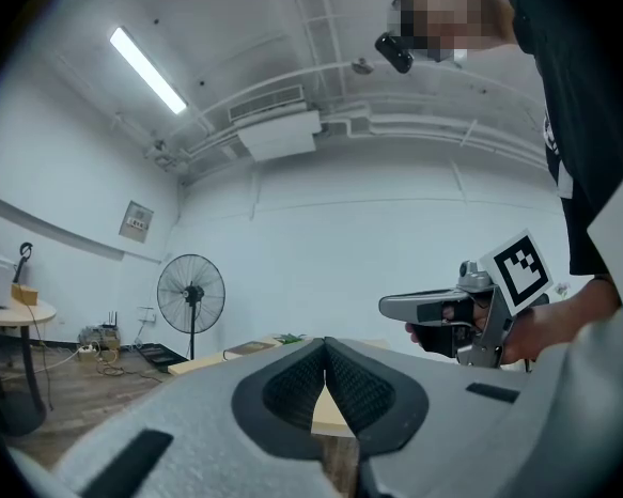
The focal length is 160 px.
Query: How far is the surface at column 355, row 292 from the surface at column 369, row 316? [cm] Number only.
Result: 26
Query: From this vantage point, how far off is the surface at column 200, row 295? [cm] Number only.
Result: 139
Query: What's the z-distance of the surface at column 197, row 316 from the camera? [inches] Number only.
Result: 53
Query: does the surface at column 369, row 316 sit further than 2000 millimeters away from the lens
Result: no
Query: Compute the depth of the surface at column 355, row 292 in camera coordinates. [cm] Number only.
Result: 143
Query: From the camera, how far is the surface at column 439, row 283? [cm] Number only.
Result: 125
